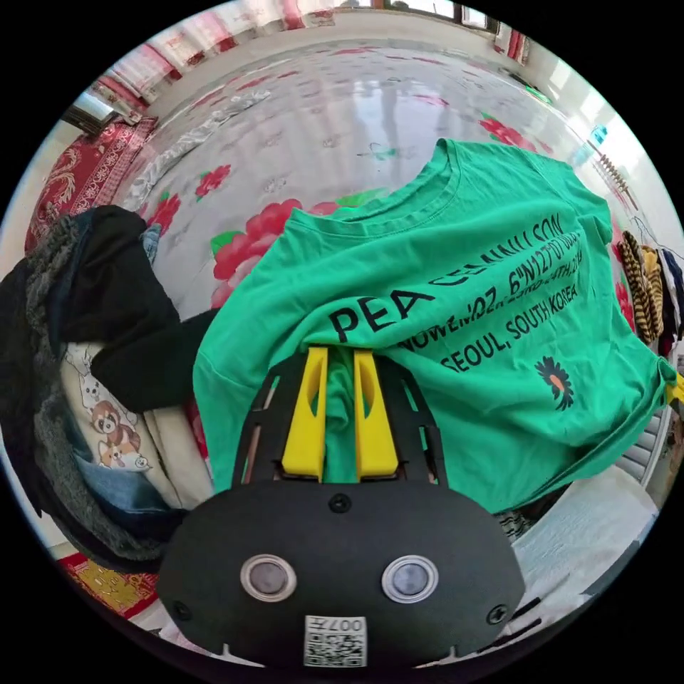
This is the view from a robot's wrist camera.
Depth to the spot at (192, 209), please. I need it in meters. Answer: Approximately 0.237 m.
How far away does the spot at (462, 506) sit from the point where this was shot (meters)? Answer: It's roughly 0.042 m from the lens.
Would you say the spot at (278, 426) lies more than 0.04 m from where the camera is? True or false? Answer: True
